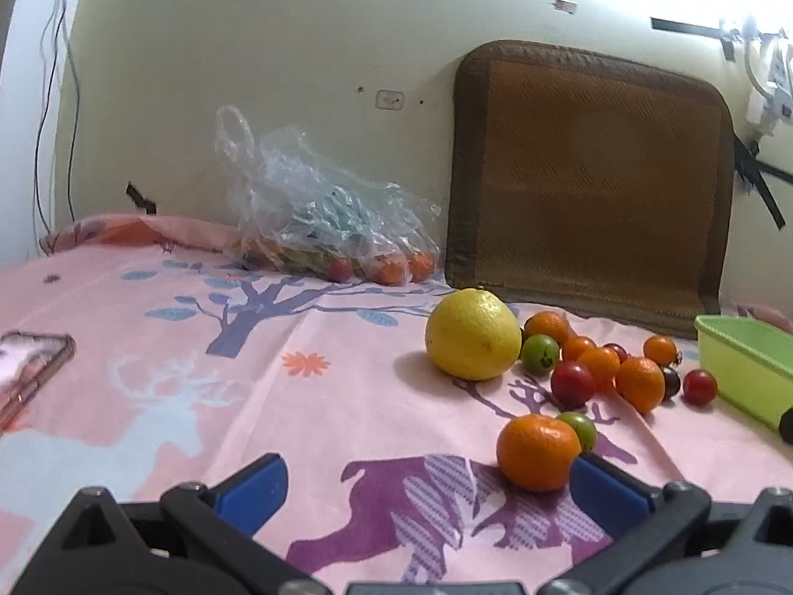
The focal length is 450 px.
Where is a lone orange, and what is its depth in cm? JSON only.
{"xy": [538, 451], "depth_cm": 19.0}
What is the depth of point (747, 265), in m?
0.541
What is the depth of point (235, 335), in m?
0.298
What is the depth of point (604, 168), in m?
0.488
